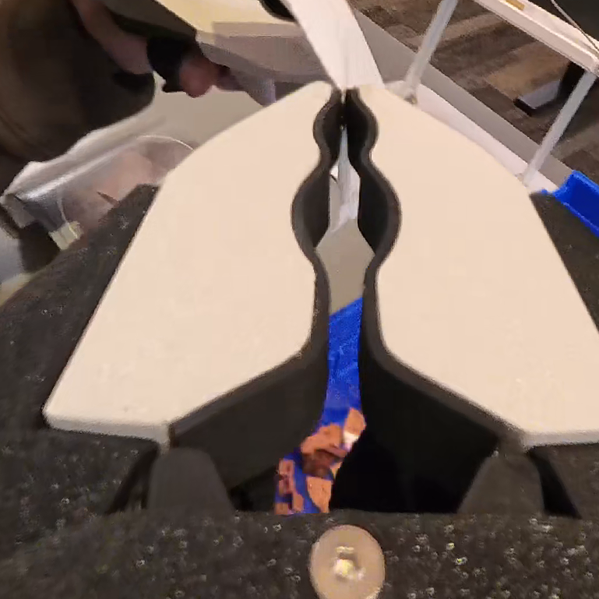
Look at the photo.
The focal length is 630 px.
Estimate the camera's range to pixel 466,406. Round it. 3 in
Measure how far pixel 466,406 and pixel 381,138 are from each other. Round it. 2 in
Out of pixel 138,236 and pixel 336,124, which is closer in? pixel 138,236
